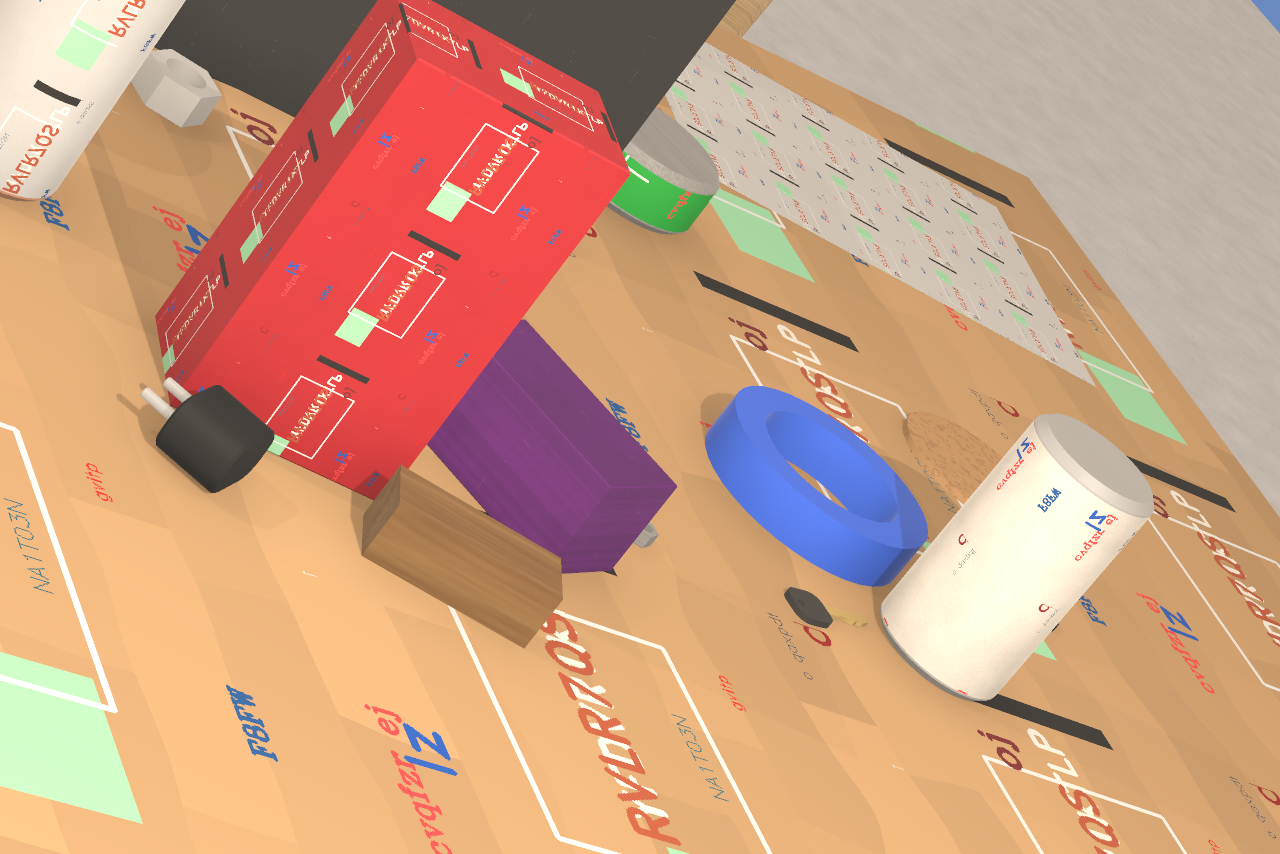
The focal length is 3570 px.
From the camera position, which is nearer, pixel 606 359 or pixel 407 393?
pixel 407 393

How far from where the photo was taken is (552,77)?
4.462 feet

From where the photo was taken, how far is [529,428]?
1433mm

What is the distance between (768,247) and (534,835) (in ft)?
2.340

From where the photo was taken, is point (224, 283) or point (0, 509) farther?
point (224, 283)

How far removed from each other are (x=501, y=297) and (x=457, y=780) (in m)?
0.197

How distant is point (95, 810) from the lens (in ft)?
3.619

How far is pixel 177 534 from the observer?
127.2 cm

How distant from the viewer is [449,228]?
1.327 meters

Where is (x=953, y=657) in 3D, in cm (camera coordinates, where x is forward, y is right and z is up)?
(157.8, 13.9, -10.2)

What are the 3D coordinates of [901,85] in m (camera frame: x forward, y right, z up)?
(5.354, 0.392, 0.512)

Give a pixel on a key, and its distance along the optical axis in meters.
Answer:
[819, 611], 1.566 meters

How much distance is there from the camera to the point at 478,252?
133.6 cm

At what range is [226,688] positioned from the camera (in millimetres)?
1209

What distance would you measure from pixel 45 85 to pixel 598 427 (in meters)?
0.262

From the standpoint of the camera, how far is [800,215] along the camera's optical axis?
6.562 ft

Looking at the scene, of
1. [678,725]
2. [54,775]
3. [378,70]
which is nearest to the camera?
[54,775]

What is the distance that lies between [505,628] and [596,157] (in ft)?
0.608
